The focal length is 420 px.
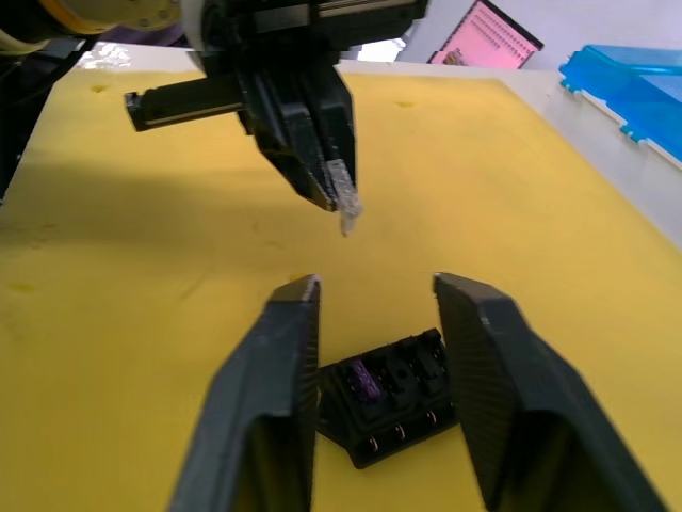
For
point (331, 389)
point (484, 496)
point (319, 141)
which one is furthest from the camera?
point (331, 389)

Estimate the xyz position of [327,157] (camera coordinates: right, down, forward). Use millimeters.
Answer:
(-6, -32, 140)

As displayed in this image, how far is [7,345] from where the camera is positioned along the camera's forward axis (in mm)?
203

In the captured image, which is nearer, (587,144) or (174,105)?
(174,105)

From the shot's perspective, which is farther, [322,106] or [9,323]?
[9,323]

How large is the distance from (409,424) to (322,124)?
0.145 meters

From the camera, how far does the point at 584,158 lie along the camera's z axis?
1.532 ft

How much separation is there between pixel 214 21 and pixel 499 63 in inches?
40.18

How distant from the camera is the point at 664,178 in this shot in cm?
41.1

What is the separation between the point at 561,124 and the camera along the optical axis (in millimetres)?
519

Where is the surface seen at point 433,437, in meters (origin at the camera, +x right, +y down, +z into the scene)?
(0.044, 0.092, 0.209)

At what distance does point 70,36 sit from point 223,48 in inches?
5.33

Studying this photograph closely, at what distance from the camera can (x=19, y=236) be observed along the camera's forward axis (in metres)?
0.250

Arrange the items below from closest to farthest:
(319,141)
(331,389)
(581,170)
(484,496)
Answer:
(484,496) → (319,141) → (331,389) → (581,170)

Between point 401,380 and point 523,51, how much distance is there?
0.973 m

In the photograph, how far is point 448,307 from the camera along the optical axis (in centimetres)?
9.4

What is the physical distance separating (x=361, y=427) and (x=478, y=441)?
11.9cm

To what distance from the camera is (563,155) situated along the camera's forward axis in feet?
1.522

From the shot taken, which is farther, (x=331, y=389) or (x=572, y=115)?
(x=572, y=115)

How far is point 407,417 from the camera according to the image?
19.5 centimetres

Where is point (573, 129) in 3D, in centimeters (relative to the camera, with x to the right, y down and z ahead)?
(27.5, -14.9, 50.5)

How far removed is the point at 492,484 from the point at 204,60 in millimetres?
160

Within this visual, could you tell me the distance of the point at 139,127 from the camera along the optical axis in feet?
0.534
